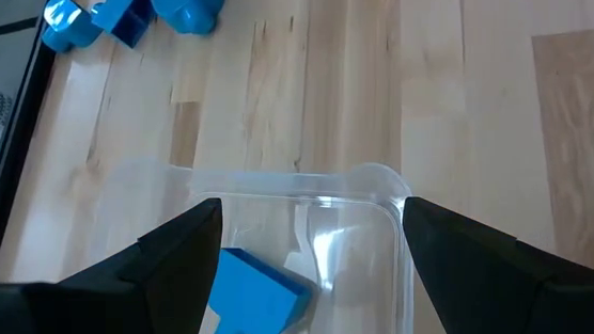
Quick sanity check: is the blue block at (71, 32) closer than 200 mm to the end effector tips?

no

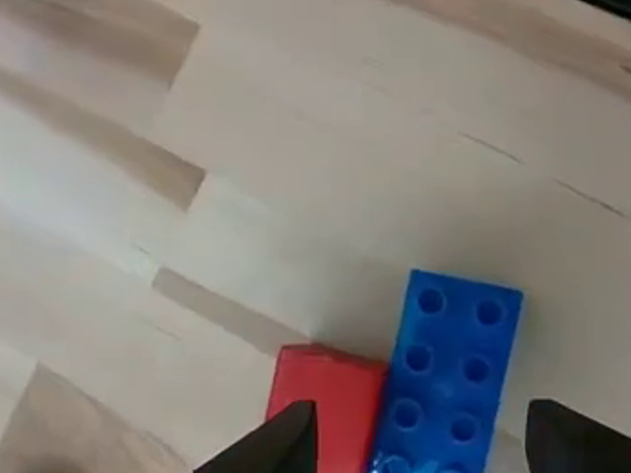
Quick sanity check: is the blue block at (460, 313) closer than 100 mm to the end effector tips?

yes

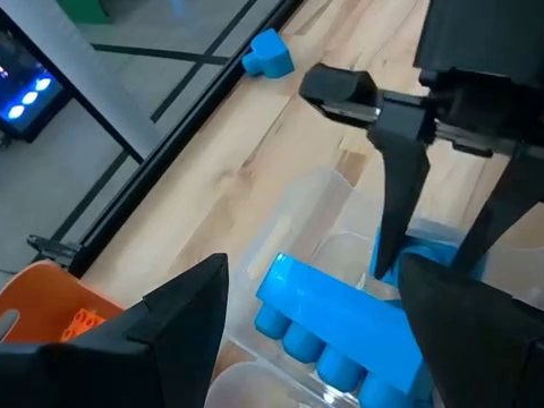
Quick sanity check: is the blue block at (269, 61) closer than 600 mm to the end effector tips?

yes

